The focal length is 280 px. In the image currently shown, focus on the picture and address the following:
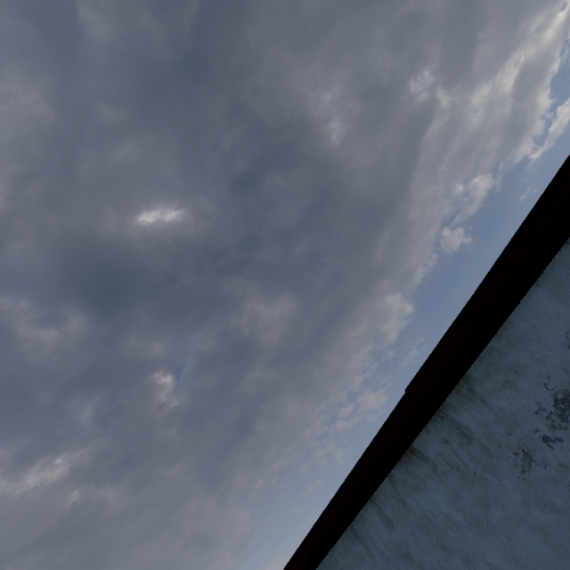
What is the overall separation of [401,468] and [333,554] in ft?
4.82

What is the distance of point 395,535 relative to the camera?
8.71 ft

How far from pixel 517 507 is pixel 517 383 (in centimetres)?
86

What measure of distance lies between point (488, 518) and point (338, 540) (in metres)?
1.71

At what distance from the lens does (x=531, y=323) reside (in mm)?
2033

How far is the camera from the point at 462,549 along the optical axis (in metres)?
2.25

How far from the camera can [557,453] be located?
189 centimetres

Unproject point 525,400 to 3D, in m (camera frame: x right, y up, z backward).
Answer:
(1.71, -0.82, -2.03)

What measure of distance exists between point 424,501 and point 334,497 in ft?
3.31

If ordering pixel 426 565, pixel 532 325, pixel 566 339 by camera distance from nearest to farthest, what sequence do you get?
1. pixel 566 339
2. pixel 532 325
3. pixel 426 565

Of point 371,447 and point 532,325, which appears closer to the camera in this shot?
point 532,325

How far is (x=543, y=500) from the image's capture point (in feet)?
6.30

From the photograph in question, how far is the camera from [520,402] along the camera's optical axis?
2.05 meters

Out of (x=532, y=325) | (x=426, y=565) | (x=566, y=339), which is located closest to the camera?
(x=566, y=339)

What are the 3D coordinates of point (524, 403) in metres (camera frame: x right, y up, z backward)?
(1.71, -0.84, -2.03)

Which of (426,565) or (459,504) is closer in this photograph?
(459,504)

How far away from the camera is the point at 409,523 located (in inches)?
101

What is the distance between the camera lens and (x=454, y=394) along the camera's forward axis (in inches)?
93.3

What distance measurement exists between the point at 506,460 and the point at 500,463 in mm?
50

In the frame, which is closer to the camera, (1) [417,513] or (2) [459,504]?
(2) [459,504]

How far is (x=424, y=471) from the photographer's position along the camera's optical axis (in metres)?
2.51

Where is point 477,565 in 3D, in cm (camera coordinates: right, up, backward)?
(147, -213, -217)

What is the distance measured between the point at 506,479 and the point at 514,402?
0.57 metres
